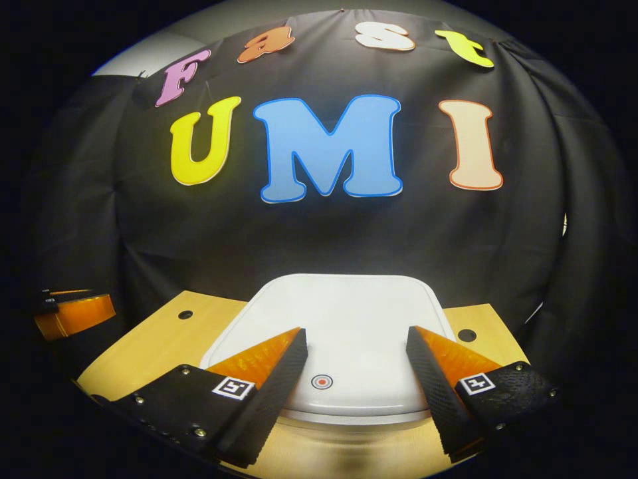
depth from camera for the black cloth wall near (334,233)
Give it in cm. Looks like 51.0 centimetres.
Can you estimate how far the black cloth wall near (334,233) is from point (399,208)? Give it in cm. Looks like 16.8 centimetres.
Range to point (207,326)? Give it in cm. That's 50.2 centimetres.
